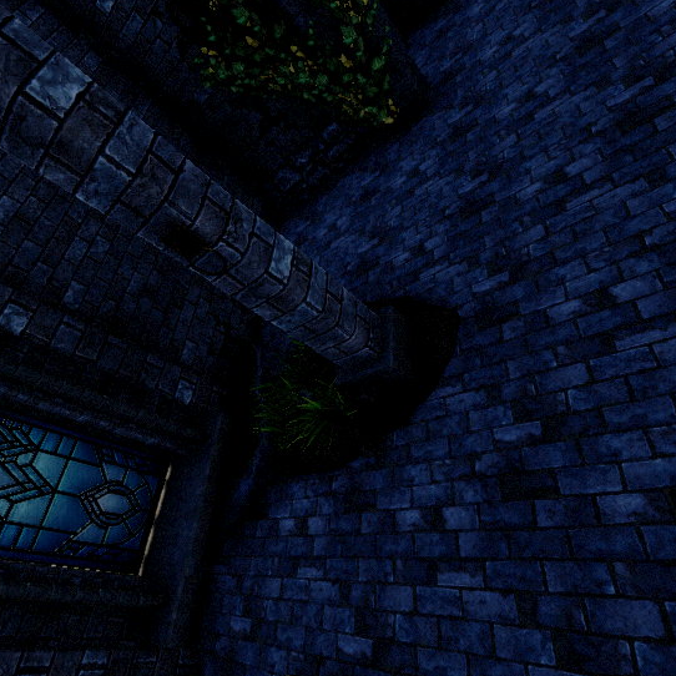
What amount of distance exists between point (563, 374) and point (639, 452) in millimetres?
704

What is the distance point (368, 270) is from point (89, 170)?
3.59 m

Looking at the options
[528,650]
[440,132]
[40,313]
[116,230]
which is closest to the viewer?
[528,650]

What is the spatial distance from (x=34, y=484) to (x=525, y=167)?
603 centimetres

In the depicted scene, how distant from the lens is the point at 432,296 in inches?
171

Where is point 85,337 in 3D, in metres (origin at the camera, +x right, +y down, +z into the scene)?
(-2.82, 0.00, 4.32)

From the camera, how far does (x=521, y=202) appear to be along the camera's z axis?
4143 millimetres

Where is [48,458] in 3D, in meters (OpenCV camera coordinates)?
(-3.08, 1.28, 4.04)

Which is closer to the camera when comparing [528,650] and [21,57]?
[21,57]

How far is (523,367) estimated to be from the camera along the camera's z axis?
10.8ft

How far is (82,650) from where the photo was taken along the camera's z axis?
3.38 metres

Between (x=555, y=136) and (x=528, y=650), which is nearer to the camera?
(x=528, y=650)

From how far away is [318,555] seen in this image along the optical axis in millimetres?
3712

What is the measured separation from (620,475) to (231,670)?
12.7ft

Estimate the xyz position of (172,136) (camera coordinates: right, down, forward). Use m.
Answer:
(-2.70, -3.26, 6.51)

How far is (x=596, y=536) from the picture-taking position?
247 cm

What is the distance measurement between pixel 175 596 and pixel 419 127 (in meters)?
6.82

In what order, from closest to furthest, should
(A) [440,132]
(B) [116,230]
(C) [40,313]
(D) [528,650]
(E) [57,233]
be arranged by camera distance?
(D) [528,650], (C) [40,313], (E) [57,233], (B) [116,230], (A) [440,132]

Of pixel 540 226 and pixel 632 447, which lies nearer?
pixel 632 447

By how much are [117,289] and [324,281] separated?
3.04m

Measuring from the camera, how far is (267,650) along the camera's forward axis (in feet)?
11.7

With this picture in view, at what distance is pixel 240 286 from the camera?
299 centimetres

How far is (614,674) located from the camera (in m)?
2.13
